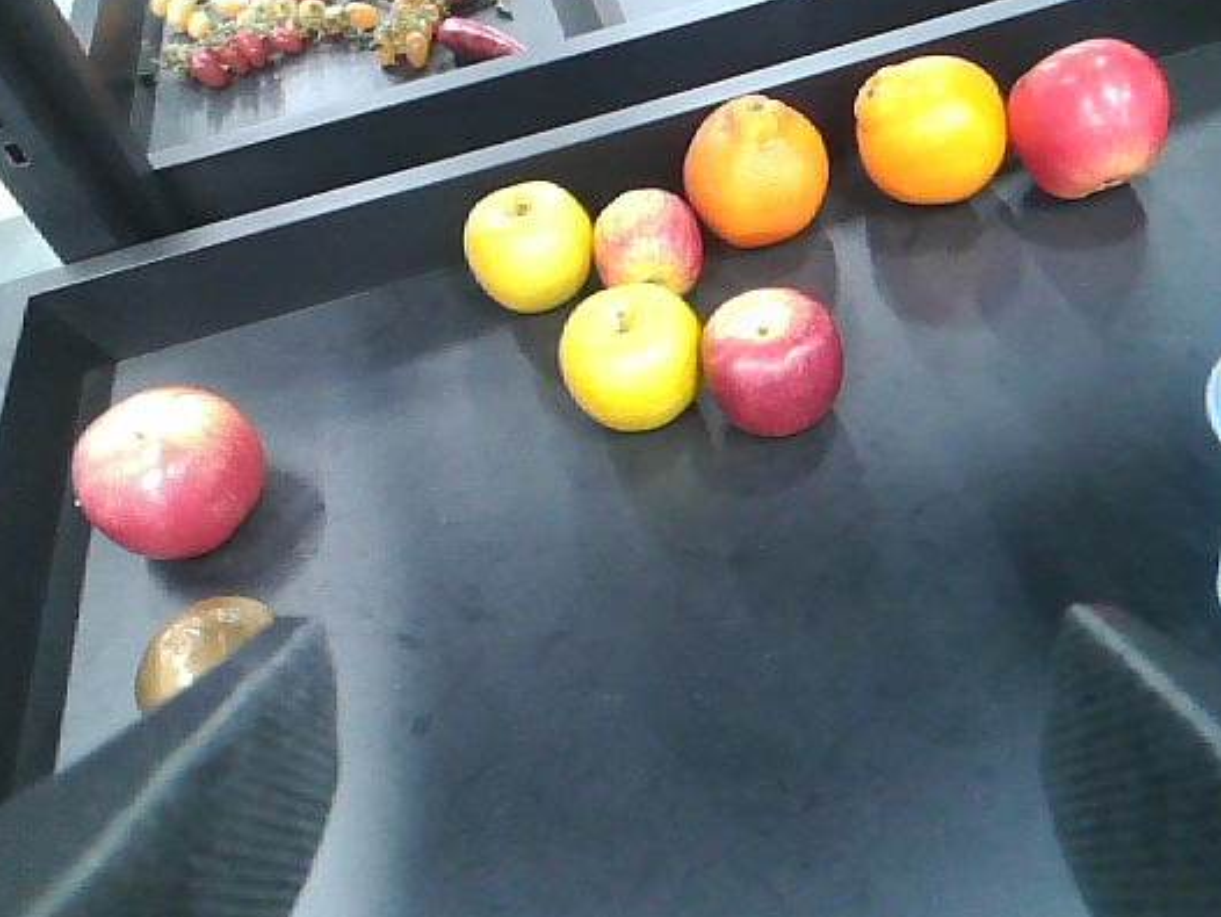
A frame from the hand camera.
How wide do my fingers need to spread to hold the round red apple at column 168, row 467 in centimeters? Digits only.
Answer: 9.2
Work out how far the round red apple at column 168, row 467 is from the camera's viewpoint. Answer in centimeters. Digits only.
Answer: 60.0
